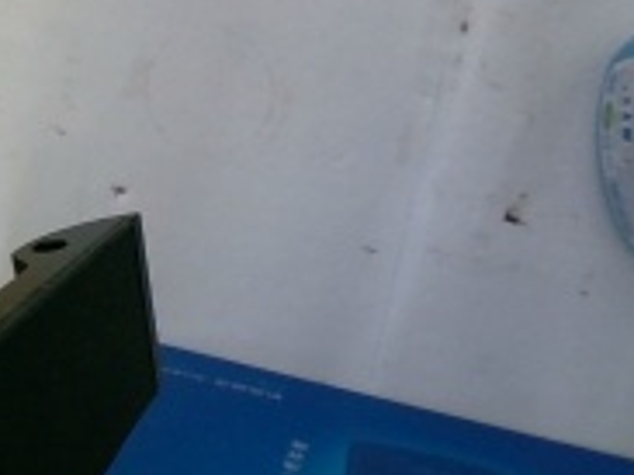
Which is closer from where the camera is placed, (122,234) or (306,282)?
(122,234)

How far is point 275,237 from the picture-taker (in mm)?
307

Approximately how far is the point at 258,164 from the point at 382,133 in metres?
0.05

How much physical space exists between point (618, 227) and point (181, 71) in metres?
0.18

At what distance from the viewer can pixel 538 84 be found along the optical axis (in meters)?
0.28

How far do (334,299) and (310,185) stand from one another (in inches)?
1.85

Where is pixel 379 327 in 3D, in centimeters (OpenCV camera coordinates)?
(2.6, 3.6, 30.6)

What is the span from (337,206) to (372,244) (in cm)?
2.0

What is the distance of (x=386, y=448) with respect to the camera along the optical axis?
0.860ft

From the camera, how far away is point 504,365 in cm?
30.1

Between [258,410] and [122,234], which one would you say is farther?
[258,410]

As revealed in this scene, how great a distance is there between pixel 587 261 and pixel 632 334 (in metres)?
0.04

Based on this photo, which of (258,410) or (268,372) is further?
(268,372)

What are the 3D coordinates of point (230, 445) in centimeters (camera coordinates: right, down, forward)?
(-2.6, 6.5, 24.4)

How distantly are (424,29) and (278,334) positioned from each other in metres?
0.13

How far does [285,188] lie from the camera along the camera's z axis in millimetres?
303

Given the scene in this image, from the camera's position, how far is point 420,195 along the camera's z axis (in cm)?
29.5

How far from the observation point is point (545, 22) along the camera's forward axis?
10.91 inches

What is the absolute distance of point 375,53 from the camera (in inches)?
11.37

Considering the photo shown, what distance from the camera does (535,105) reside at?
11.13 inches

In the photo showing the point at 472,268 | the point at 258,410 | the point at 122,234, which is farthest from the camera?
the point at 472,268

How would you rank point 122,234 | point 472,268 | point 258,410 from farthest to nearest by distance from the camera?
point 472,268 > point 258,410 > point 122,234

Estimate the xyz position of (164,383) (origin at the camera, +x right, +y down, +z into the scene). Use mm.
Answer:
(-53, 52, 283)
